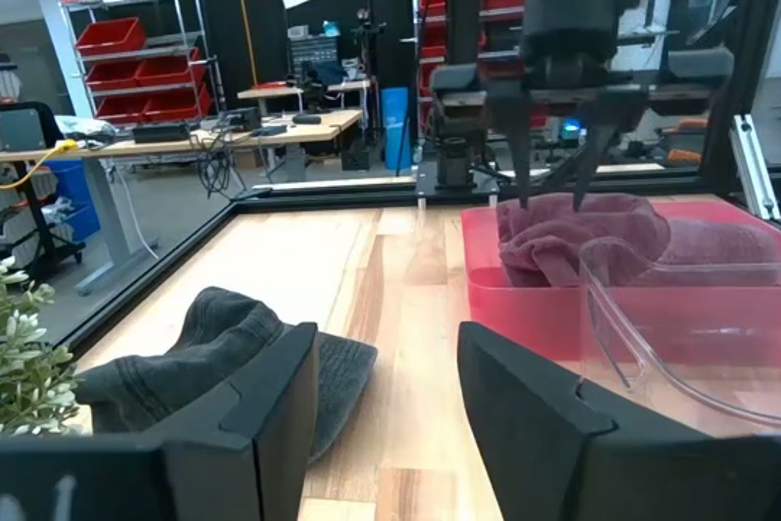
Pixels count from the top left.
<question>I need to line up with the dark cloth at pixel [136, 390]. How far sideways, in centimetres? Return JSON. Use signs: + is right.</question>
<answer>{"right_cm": -14.2}</answer>
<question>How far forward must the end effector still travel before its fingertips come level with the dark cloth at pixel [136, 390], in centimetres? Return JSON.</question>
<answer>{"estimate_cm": 14.8}</answer>
